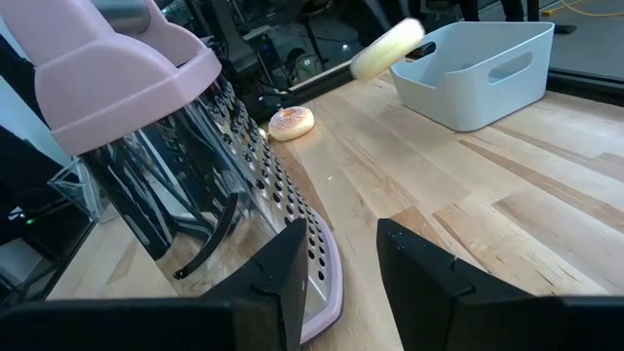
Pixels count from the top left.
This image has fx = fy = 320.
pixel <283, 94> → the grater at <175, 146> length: 620 millimeters
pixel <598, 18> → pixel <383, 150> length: 3074 millimeters
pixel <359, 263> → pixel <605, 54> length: 2519 millimeters
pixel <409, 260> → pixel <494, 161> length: 302 millimeters
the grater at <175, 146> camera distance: 169 millimeters
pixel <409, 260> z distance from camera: 77 millimeters
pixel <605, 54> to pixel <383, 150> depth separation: 1495 millimeters
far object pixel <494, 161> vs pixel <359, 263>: pixel <494, 161>
